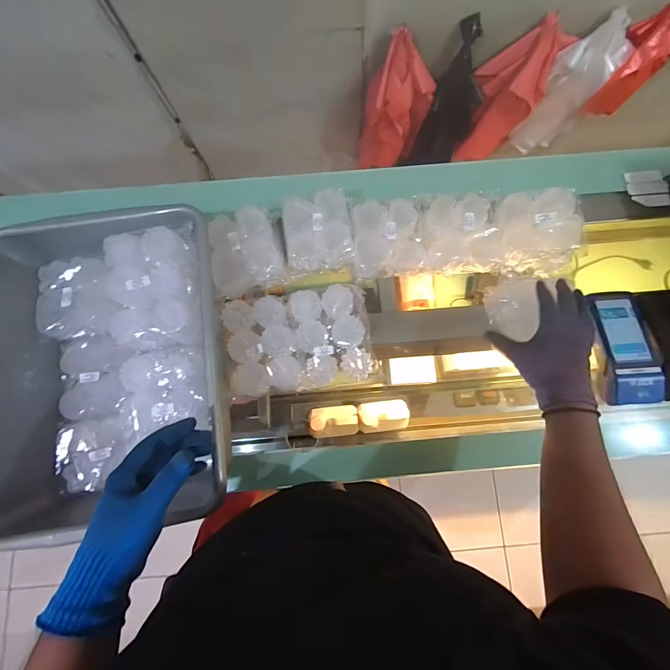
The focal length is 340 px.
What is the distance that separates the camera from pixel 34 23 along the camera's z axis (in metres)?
0.78

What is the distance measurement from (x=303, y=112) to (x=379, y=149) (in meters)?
0.27

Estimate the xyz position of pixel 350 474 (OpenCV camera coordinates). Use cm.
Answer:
(3.0, 25.6, 63.3)

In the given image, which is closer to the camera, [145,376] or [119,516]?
[119,516]

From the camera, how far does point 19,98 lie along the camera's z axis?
37.04 inches

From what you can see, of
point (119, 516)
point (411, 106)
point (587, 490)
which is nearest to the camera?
point (119, 516)

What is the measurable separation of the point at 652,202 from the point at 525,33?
0.56m

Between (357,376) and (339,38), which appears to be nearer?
(357,376)

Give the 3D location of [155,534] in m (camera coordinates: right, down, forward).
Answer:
(-0.180, 0.200, 0.353)

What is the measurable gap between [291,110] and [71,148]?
2.339 feet

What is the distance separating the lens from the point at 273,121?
1.06 metres

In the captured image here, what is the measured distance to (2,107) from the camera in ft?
3.17

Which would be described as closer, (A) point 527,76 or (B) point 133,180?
(A) point 527,76

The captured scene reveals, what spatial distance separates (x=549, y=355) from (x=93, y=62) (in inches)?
48.88

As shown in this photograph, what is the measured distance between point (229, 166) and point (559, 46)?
1050 mm

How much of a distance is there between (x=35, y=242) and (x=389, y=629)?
794 mm

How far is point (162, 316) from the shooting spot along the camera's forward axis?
501 millimetres

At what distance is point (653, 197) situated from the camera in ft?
2.10

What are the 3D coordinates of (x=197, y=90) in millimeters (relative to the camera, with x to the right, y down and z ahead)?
(-390, -693, 958)

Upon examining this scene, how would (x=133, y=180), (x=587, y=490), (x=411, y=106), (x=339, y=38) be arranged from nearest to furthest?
(x=587, y=490)
(x=339, y=38)
(x=411, y=106)
(x=133, y=180)

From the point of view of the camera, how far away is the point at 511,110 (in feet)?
3.27

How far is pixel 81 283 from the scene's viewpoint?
582mm

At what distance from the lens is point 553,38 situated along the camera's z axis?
0.84 meters
